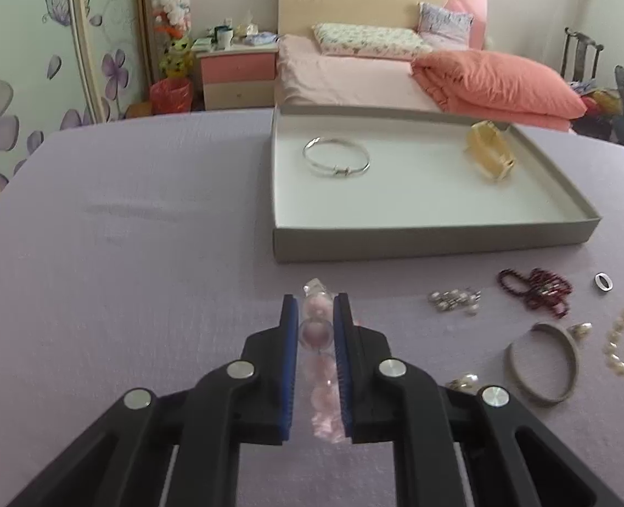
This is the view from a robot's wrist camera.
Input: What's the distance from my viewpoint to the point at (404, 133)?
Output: 381 mm
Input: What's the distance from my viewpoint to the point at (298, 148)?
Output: 349 mm
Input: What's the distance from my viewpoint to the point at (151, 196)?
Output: 291 mm
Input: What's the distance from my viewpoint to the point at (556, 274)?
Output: 244 mm
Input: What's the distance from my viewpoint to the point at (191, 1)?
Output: 1572 mm
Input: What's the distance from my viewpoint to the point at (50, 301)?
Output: 204 mm
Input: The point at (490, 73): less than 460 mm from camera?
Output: nope
